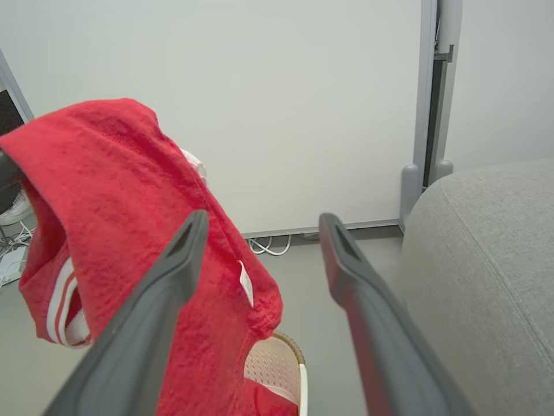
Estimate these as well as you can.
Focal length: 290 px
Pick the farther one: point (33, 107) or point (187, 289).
point (33, 107)
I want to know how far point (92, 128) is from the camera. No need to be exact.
around 15 centimetres
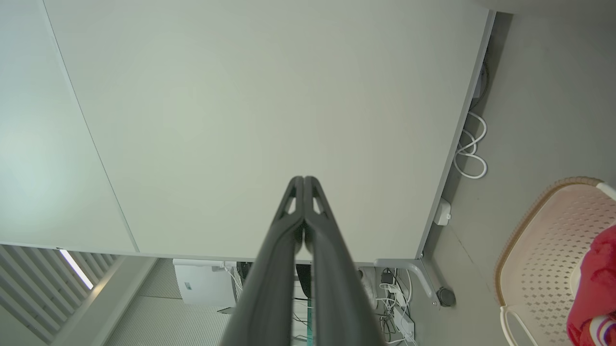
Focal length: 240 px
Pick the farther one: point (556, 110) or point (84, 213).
point (84, 213)
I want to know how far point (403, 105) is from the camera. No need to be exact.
around 67 centimetres
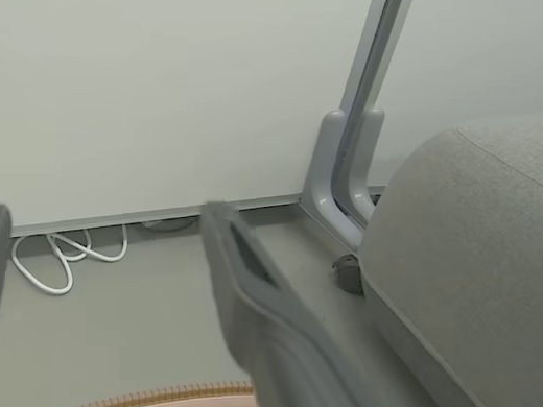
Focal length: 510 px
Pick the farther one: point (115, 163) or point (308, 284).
point (308, 284)
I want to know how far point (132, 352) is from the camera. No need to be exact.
around 68 centimetres
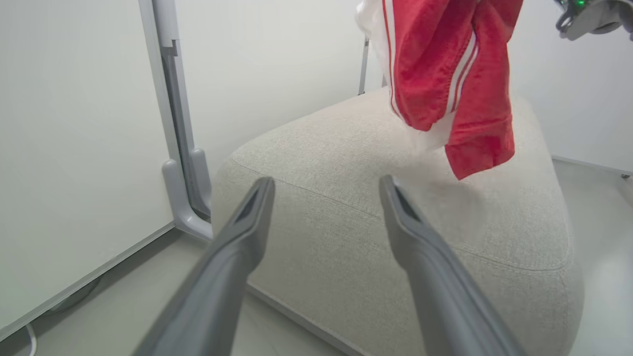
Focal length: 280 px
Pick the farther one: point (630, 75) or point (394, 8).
point (630, 75)
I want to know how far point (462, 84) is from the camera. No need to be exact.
around 28 centimetres
